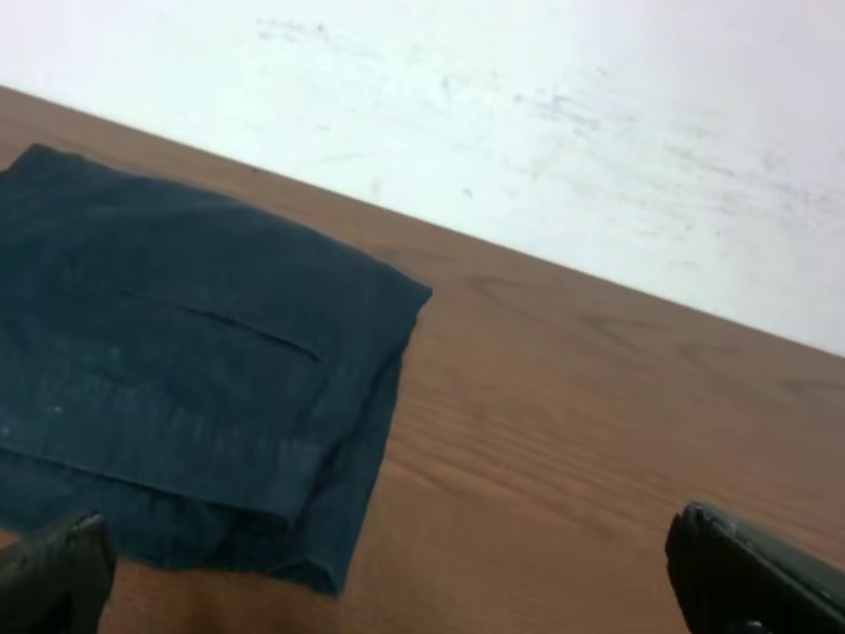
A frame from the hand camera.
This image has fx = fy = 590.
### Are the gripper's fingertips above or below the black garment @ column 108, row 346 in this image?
below

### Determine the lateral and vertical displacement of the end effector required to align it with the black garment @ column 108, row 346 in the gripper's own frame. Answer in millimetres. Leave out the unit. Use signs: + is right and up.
[-131, -54]

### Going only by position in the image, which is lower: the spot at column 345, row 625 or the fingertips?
the spot at column 345, row 625

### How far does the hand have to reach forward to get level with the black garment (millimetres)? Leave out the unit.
169

